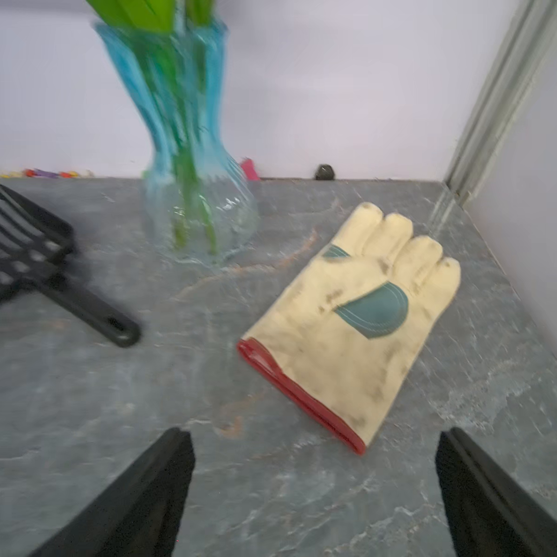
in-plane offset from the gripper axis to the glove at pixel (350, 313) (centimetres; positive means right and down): 4, 7
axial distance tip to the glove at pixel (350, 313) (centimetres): 18
